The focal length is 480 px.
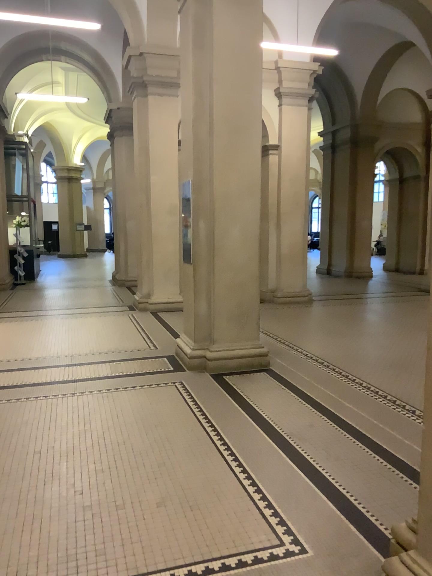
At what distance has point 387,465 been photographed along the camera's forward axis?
3092mm

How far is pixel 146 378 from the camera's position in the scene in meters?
4.86

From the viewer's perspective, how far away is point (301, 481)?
2.89 meters

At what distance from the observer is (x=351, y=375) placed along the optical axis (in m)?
4.86

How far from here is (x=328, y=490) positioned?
2801 millimetres

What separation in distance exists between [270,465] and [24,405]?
7.48ft

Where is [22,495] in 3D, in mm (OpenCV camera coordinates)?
(-1109, 1228, 2750)

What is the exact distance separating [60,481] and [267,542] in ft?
4.31

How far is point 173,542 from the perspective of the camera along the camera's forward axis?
2334 mm

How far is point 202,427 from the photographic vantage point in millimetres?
3668

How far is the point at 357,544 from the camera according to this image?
2.32 meters

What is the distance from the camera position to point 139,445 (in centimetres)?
336

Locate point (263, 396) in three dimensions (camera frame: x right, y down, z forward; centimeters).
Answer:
(44, 104, 436)

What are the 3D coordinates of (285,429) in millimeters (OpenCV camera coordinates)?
(537, 1125, 3629)

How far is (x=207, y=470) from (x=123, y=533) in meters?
0.74
